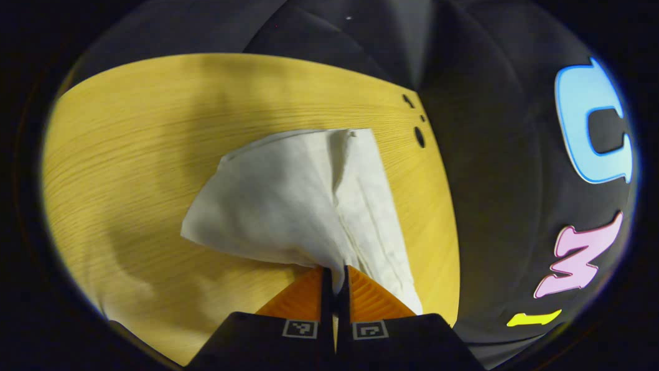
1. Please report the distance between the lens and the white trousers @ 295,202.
14.1cm, roughly.
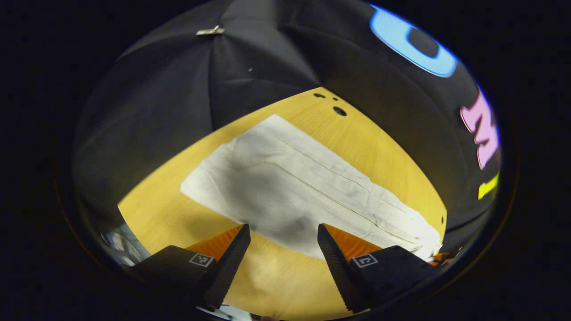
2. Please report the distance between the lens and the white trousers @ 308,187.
21.7cm, roughly.
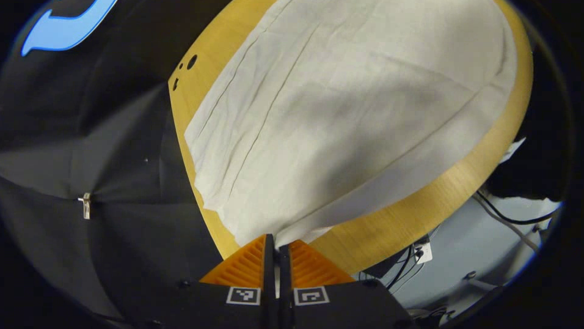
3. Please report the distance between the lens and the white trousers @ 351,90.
16.4cm, roughly.
